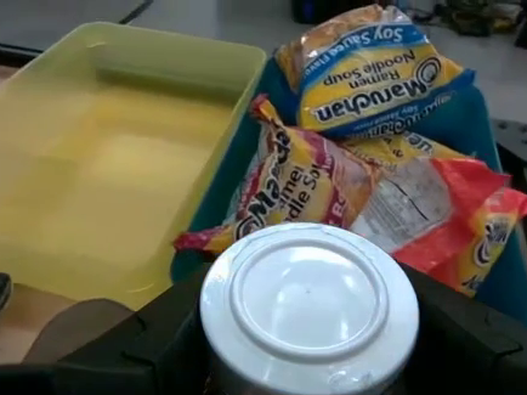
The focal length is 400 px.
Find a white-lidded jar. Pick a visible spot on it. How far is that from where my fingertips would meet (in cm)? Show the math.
Where the fingertips would meet: pixel (307, 284), depth ≈ 10.9 cm
White-lidded jar: pixel (310, 309), depth ≈ 7.4 cm
Ahead = object depth - fingertip depth = 7.4 - 10.9 = -3.5 cm
Right of the fingertips ≈ -0.3 cm
Down from the fingertips ≈ -0.1 cm
Straight-line distance = √(ahead² + right² + down²) = √((-3.5)² + (-0.3)² + (-0.1)²) = 3.5 cm
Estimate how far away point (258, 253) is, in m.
0.083
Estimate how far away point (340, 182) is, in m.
0.236
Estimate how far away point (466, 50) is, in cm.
236.3
